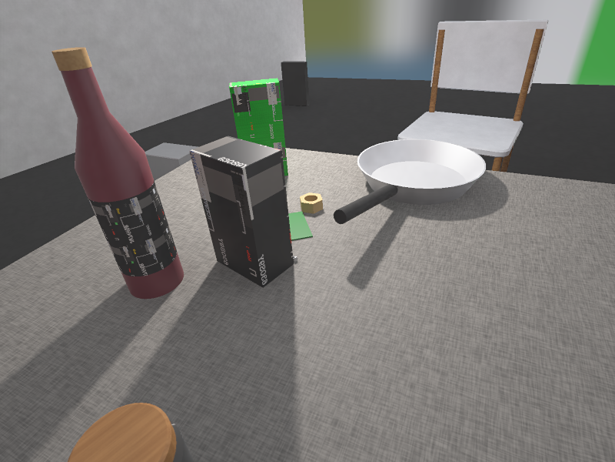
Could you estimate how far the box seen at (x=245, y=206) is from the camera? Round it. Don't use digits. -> forty-three centimetres
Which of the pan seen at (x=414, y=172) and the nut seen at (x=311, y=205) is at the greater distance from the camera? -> the pan
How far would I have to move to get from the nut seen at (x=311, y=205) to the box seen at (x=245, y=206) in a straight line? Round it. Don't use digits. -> twenty-three centimetres
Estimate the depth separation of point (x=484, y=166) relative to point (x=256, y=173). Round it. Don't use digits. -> twenty-five centimetres
